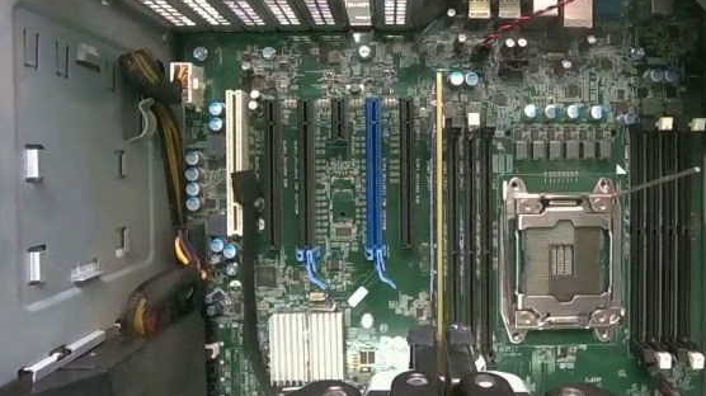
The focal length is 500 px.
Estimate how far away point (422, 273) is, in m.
0.311
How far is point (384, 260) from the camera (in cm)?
30.1
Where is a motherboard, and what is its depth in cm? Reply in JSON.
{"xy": [572, 276], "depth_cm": 31.1}
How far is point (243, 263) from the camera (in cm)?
29.7
